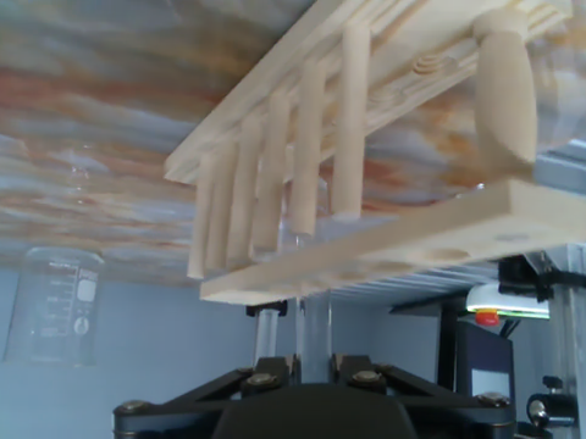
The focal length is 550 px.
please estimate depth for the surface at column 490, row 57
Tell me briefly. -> Looks like 18.0 cm.
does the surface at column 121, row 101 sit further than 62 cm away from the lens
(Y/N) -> N.
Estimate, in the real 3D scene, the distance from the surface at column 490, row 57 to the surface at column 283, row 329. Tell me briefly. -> approx 93.7 cm
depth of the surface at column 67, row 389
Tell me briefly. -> Around 92.3 cm.
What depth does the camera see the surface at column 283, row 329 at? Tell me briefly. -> About 107.5 cm from the camera.
